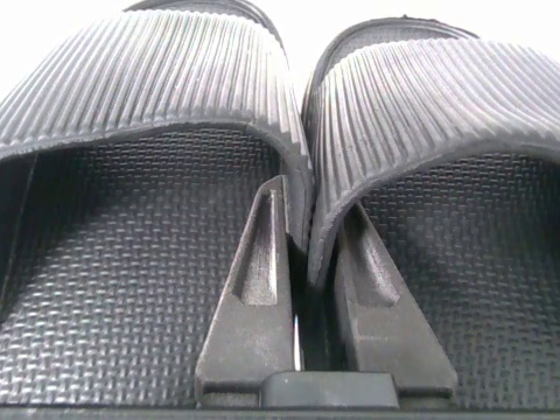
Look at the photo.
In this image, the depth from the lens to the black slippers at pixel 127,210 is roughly 12.1 centimeters.
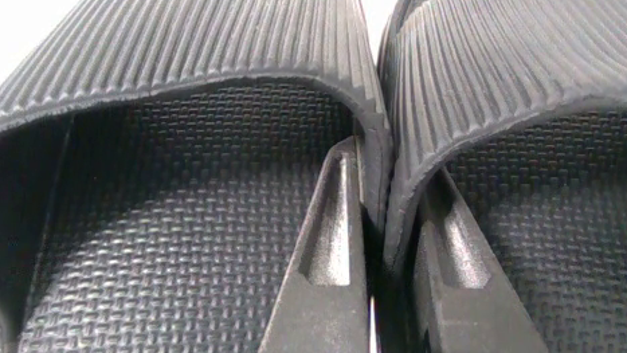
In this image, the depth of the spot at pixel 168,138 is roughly 11.5 centimeters.
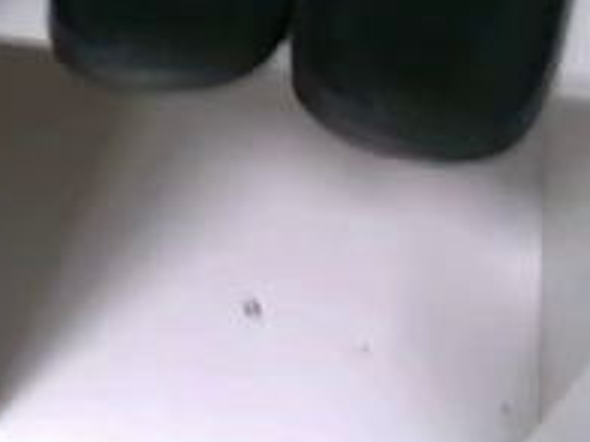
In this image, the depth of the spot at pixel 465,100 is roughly 23.7 centimeters.
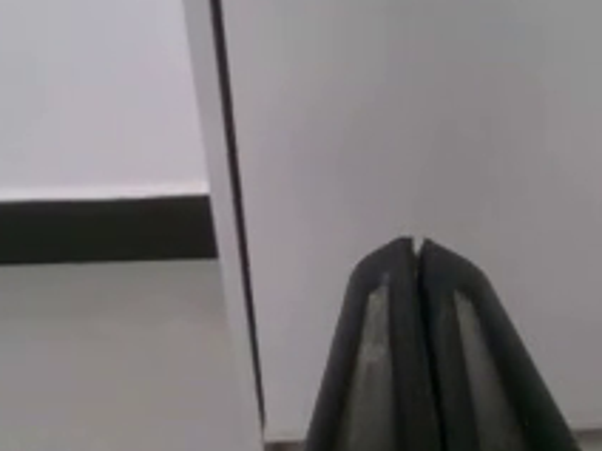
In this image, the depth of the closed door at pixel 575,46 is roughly 27.9 centimeters.
